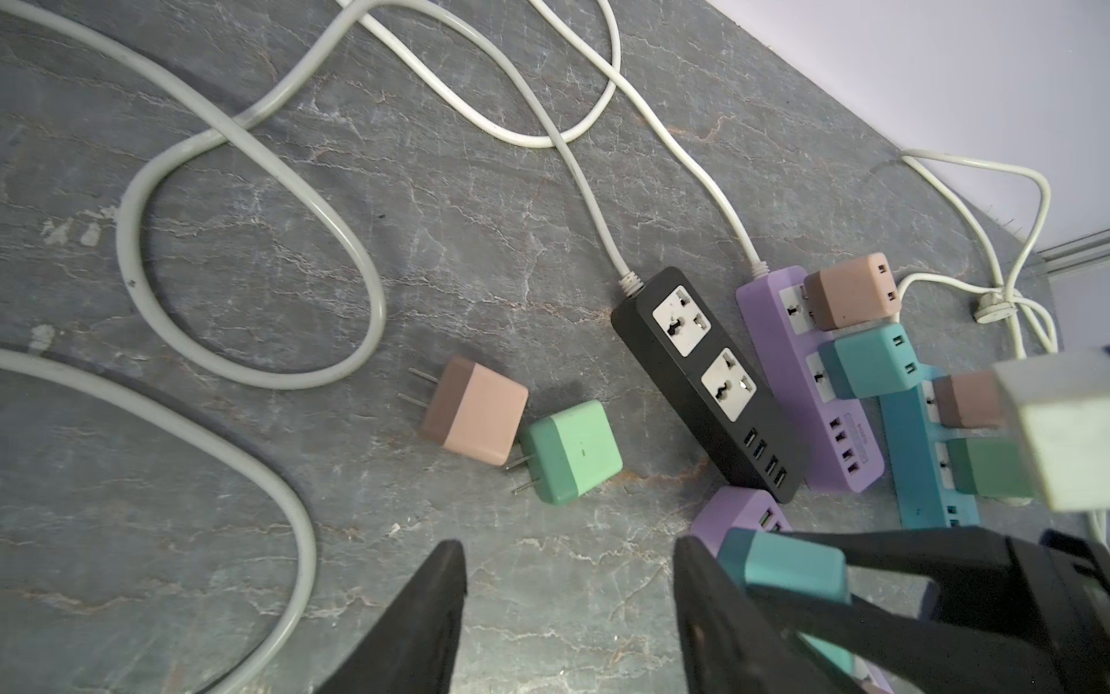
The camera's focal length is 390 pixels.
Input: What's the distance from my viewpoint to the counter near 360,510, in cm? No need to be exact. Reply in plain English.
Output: From where the picture was taken, the counter near 360,510 is about 19 cm away.
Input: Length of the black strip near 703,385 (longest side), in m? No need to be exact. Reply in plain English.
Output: The physical length of the black strip near 703,385 comes to roughly 0.16 m.
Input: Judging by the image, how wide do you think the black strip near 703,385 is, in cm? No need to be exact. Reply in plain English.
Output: Measured across, the black strip near 703,385 comes to 6 cm.
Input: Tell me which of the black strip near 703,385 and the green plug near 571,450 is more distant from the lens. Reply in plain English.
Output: Between the black strip near 703,385 and the green plug near 571,450, the more distant from the lens is the black strip.
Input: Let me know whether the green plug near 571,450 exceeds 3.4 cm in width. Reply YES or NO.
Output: YES
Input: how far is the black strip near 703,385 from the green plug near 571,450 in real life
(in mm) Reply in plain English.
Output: A straight line from the green plug near 571,450 to the black strip near 703,385 would be 96 mm long.
